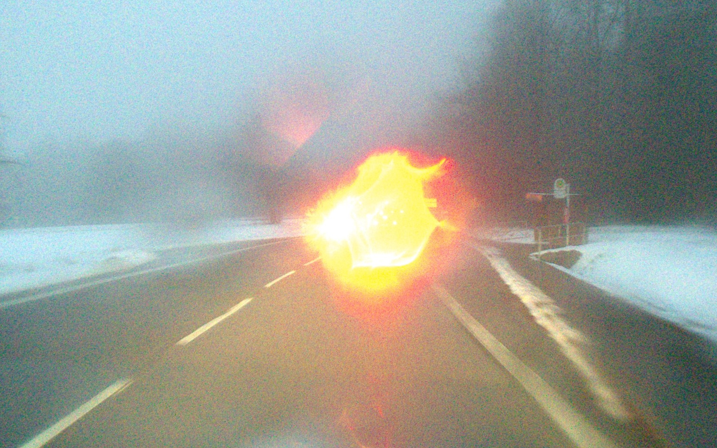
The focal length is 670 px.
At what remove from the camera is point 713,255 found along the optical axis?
1989 cm

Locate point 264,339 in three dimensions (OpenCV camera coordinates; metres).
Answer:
(-1.12, 1.32, 8.04)

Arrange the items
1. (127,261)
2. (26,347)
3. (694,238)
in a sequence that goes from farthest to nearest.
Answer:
(694,238) → (127,261) → (26,347)

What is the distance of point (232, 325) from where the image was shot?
8.92 m

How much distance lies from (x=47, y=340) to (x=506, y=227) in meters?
48.3

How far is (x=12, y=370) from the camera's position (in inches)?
239

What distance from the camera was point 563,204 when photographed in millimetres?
31045

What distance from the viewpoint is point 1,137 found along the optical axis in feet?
62.7

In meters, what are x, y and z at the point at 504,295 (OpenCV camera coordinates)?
(3.07, 1.44, 14.16)

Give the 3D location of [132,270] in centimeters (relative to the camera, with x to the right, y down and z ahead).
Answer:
(-582, 113, 1720)

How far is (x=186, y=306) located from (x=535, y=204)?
26.8 meters

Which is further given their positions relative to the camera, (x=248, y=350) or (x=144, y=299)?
(x=144, y=299)

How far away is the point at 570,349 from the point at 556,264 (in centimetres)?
1497

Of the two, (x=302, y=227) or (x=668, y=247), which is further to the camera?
(x=302, y=227)

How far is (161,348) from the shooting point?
7454mm

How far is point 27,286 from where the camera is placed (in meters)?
12.4

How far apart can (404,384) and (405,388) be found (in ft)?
0.43

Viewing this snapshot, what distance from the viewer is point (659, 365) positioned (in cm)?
674

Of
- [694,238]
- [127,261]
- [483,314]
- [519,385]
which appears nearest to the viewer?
[519,385]

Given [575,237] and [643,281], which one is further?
[575,237]

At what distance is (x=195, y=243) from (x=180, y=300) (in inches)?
794

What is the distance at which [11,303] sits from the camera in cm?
1020

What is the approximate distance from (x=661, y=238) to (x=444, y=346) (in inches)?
932
